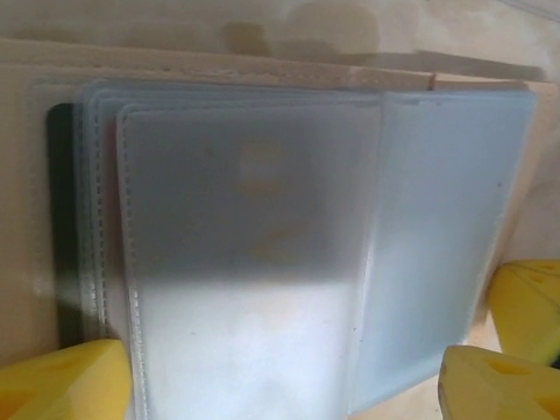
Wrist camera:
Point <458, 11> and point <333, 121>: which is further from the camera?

Point <458, 11>

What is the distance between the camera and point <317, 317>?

11.4 centimetres

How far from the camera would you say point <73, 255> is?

8.6 centimetres

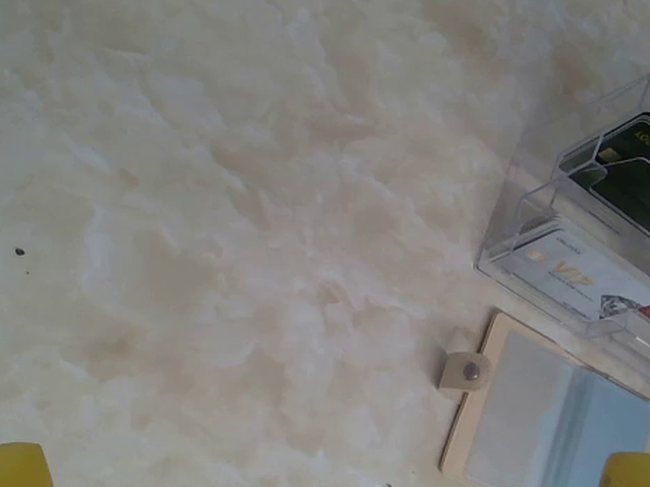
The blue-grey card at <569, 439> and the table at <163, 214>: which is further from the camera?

The blue-grey card

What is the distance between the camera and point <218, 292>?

28.3 centimetres

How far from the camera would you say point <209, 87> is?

30.2 centimetres

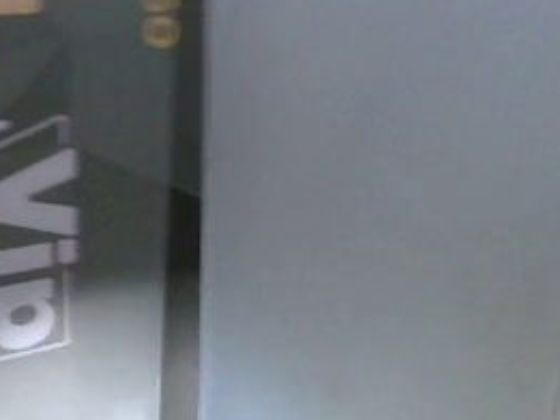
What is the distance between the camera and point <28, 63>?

9.7 centimetres

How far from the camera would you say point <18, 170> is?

10.0 centimetres

